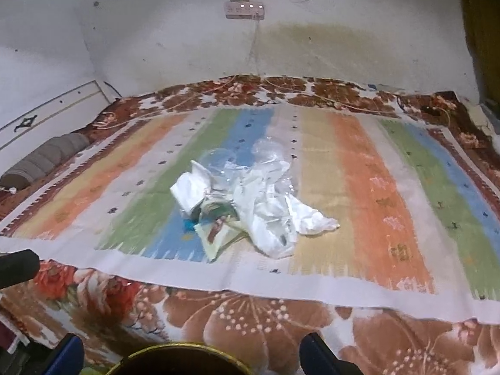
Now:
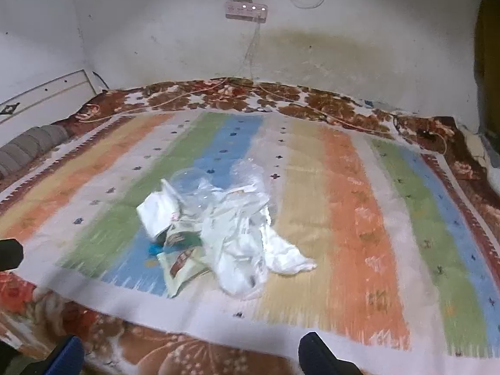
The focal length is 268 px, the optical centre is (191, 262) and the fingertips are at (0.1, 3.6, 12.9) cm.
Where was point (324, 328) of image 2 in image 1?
[354, 276]
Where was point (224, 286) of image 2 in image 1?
[259, 245]
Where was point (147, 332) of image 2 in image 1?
[191, 294]
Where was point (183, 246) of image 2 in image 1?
[217, 215]
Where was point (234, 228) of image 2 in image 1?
[263, 191]
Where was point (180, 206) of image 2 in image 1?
[211, 181]
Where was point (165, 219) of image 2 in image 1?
[198, 195]
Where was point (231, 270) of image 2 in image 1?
[264, 230]
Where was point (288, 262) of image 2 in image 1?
[314, 223]
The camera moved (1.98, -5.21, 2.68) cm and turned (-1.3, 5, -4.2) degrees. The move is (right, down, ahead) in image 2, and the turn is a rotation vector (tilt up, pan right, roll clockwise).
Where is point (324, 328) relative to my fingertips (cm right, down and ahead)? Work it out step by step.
Same point in image 1: (354, 276)
Lens distortion: too large to triangulate
Estimated depth ≈ 27.8 cm
Right of the camera ≈ 15.6 cm
Down from the camera ≈ 7.8 cm
From the fingertips = (right, down, depth) - fingertips = (15.6, 7.8, 27.8) - (0.1, 3.6, 12.9) = (15.5, 4.2, 14.9) cm
Would closing now pinch that exact spot? no
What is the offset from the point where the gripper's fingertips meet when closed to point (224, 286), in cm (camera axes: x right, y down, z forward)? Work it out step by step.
Same point in image 1: (259, 245)
Lens distortion: small
With the camera's turn undone = (259, 245) rotated by (1.3, -5, 4.2) degrees = (236, 243)
Disparity in y = 243 - 286 = -43 px
Pixels from centre = 243 - 262 = -19 px
Depth = (focal length * move down - pixels from centre * move ahead) / disparity = (268 * (-5.21) - (-19) * 2.68) / (-43) = (-1396.28 - (-50.92)) / (-43) = -1345.36 / (-43) = 31.3 cm
Right of the camera = (x - centre x) * depth / focal length = (224 - 191) * 31.3 / 268 = 3.9 cm
Down from the camera = (y - centre y) * depth / focal length = (286 - 262) * 31.3 / 268 = 2.8 cm
From the fingertips = (right, down, depth) - fingertips = (3.9, 2.8, 31.3) - (0.1, 3.6, 12.9) = (3.8, -0.8, 18.4) cm
Would closing now pinch that exact spot? no
